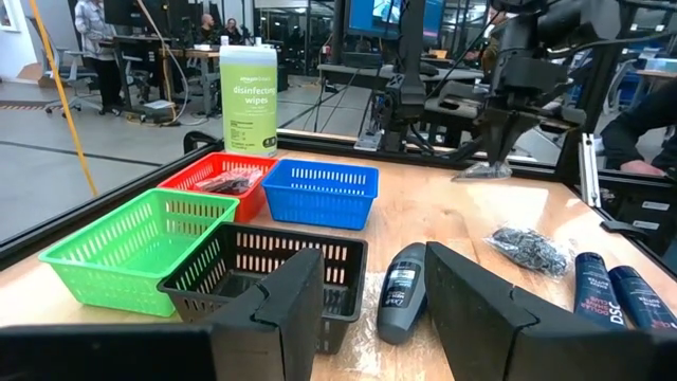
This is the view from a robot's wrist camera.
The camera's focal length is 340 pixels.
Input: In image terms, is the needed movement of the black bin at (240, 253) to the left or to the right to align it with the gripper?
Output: right
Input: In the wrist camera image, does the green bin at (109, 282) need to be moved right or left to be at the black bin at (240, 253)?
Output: right
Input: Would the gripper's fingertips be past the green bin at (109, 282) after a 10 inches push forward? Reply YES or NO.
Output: YES
